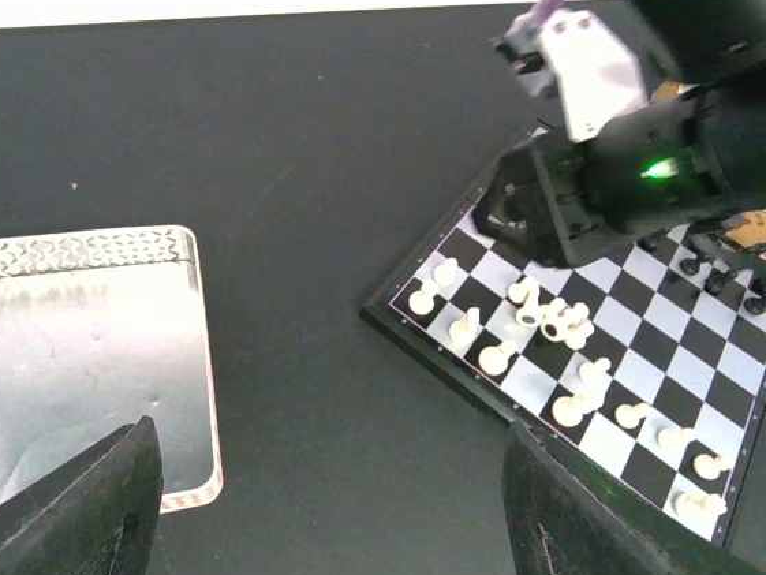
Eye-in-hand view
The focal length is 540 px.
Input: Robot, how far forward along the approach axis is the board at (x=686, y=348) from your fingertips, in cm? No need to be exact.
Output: Close to 27 cm.
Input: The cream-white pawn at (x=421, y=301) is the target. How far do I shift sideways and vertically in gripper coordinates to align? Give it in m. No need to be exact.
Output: Go 0.06 m right and 0.12 m down.
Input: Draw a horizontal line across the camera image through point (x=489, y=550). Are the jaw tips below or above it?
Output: In the camera image, the jaw tips are above point (x=489, y=550).
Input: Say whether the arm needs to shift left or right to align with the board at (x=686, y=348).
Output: Right, that's it.
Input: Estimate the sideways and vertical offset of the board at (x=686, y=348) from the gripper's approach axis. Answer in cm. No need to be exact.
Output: Move 27 cm right and 16 cm down.
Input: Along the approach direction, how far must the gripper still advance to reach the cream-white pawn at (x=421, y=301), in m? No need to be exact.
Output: Still 0.27 m.
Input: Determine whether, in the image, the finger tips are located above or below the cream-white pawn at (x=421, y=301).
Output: In the image, the finger tips are below the cream-white pawn at (x=421, y=301).
